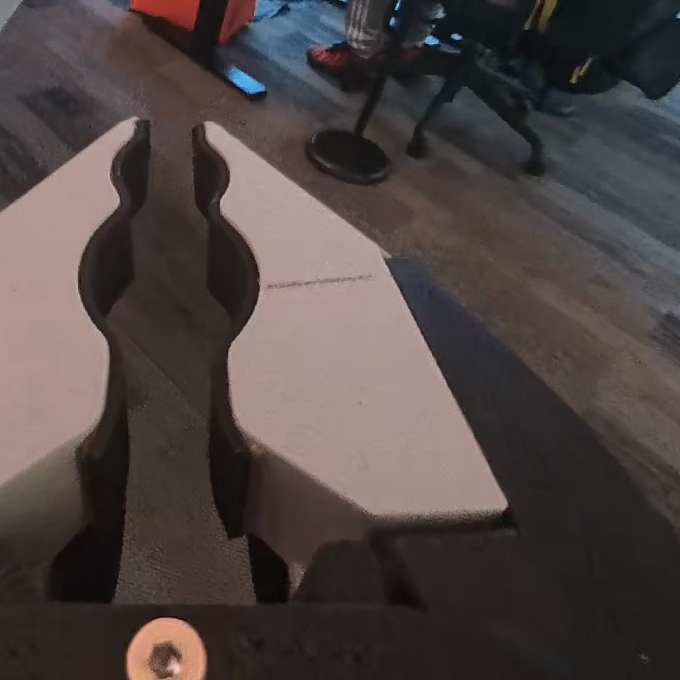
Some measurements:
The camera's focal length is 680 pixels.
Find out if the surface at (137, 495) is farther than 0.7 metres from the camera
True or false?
true
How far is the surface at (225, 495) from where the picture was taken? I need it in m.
Roughly 1.147 metres.
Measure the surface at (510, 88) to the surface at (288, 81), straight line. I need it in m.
I'd say 0.766 metres.
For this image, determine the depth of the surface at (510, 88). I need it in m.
It's about 2.428 metres away.
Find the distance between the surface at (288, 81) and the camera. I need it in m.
I'd say 2.229 metres.
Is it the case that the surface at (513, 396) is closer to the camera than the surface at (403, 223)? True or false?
true
